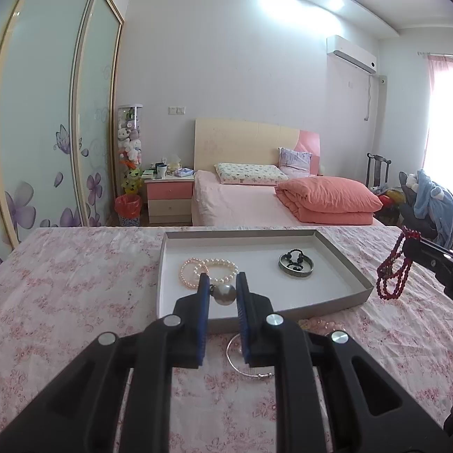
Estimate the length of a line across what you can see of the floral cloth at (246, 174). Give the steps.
Real size ≈ 66.4 cm
Edge pixels: (217, 173), (287, 176)
Apparent size = √((287 − 217)² + (176 − 173)²) = 70 px
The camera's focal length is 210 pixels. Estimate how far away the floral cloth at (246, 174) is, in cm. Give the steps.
Depth = focal length × real size / apparent size = 210 × 66.4 / 70 = 199.2 cm
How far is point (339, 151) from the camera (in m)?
2.43
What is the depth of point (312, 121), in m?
2.20
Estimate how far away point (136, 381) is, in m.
0.04
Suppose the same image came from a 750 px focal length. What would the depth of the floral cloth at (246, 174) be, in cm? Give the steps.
Depth = focal length × real size / apparent size = 750 × 66.4 / 70 = 711.4 cm
